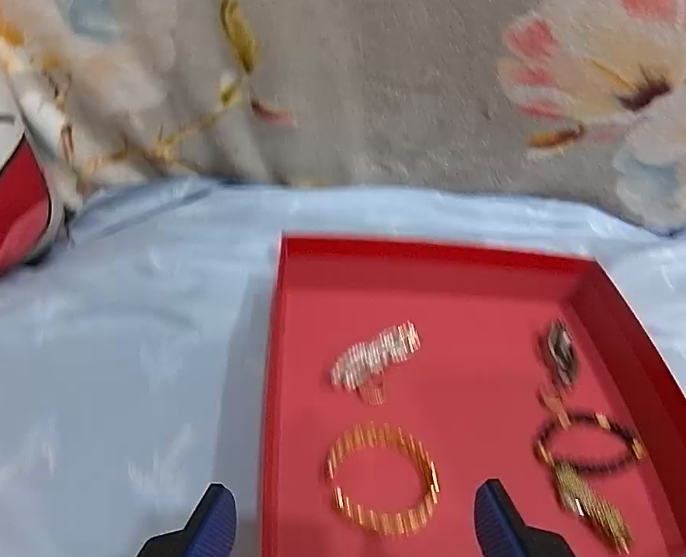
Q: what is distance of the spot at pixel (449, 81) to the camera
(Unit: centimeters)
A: 38.1 centimeters.
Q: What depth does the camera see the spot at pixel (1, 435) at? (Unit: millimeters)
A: 223 millimeters.
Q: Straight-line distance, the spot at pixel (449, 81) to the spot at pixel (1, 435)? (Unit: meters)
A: 0.422 meters.
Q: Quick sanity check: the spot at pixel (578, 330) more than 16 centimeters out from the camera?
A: Yes.
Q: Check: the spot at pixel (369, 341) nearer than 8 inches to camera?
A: No.
